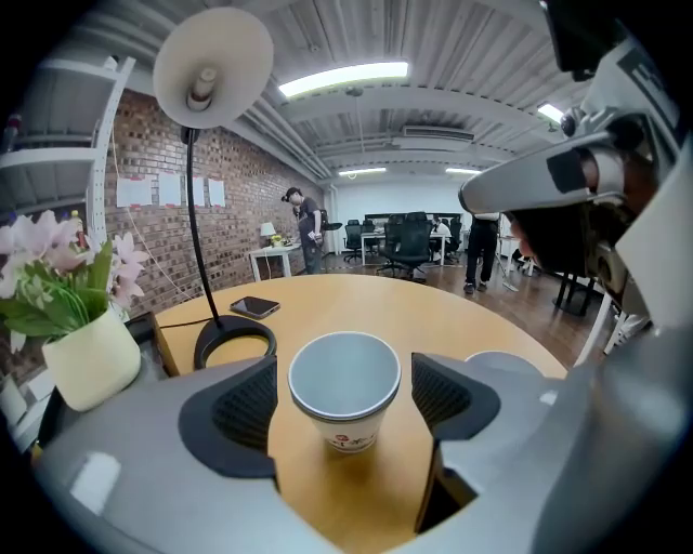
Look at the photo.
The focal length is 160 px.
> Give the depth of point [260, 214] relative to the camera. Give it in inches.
83.4 in.
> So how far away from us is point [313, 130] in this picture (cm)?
240.3 cm.
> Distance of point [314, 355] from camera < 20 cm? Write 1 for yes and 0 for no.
1
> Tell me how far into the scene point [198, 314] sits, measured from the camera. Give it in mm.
371 mm.
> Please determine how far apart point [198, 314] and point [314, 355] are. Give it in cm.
47.5 cm.
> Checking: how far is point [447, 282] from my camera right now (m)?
2.401 m.
